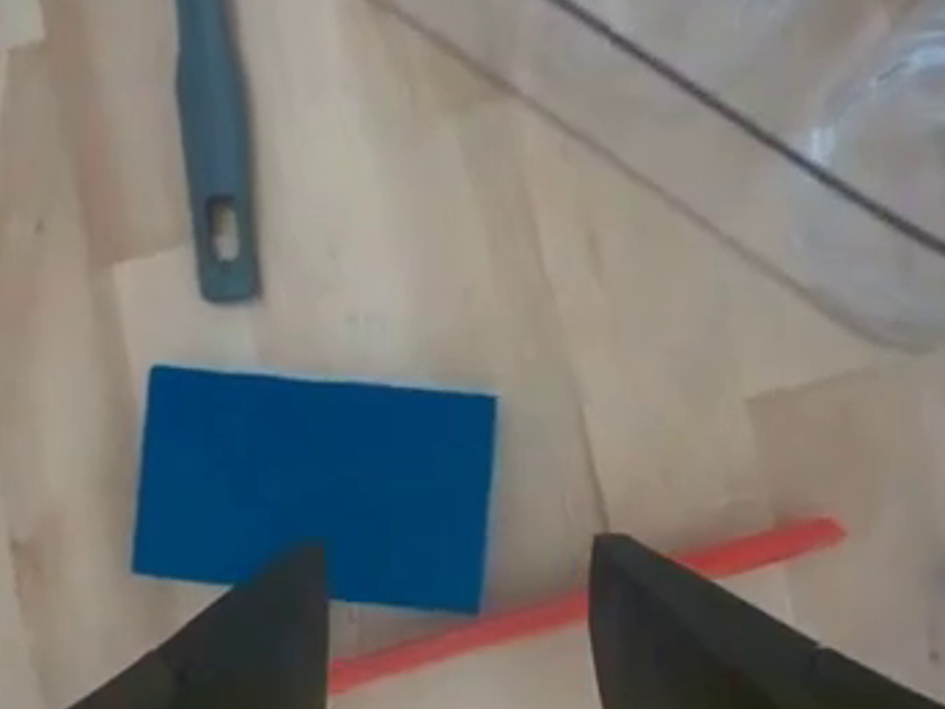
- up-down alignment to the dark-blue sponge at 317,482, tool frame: 2 inches down
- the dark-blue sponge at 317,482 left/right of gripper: left
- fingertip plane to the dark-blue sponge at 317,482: 6 inches
